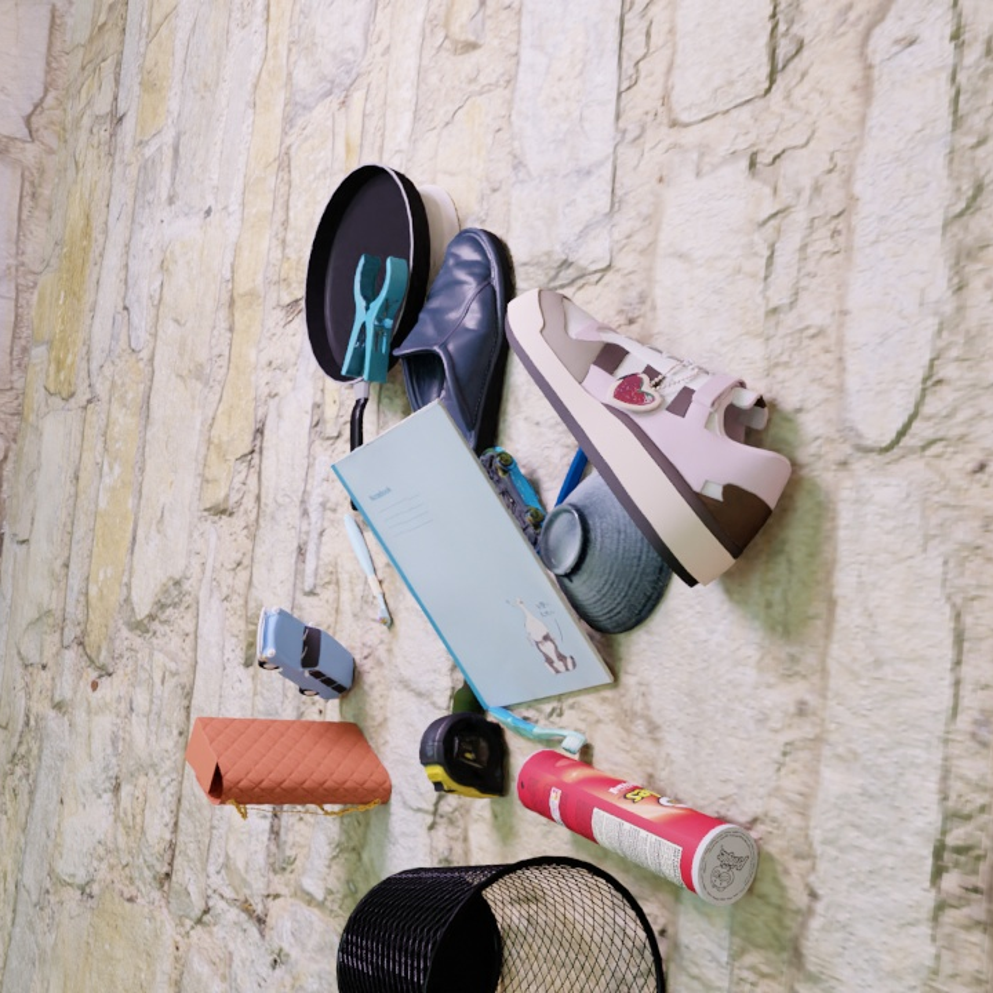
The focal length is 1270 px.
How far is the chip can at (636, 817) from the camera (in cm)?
89.8
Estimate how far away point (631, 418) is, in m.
0.85
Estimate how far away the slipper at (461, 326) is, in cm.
117.0
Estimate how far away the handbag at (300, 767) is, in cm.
122.8
